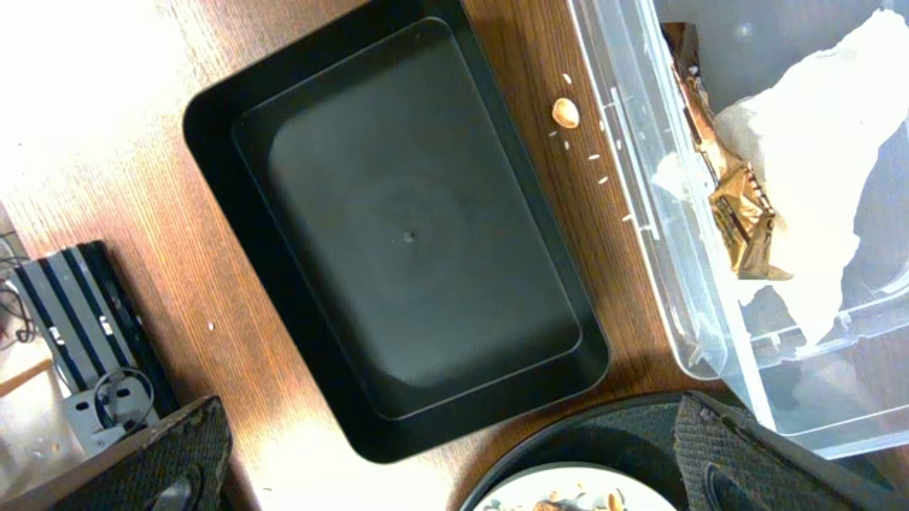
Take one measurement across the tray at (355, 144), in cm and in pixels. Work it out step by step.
Real size ≈ 27.4 cm
Opposite edges: (307, 36), (482, 426)
Size in the image = sqrt((482 - 307)^2 + (426 - 36)^2) = 427 px
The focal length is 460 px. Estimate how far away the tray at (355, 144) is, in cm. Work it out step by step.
Distance from the camera = focal length * real size / size in the image = 460 * 27.4 / 427 = 29.5 cm
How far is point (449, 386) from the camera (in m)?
0.346
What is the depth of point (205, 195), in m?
0.330
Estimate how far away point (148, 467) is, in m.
0.071
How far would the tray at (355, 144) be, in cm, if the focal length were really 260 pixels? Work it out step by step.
Distance from the camera = focal length * real size / size in the image = 260 * 27.4 / 427 = 16.7 cm
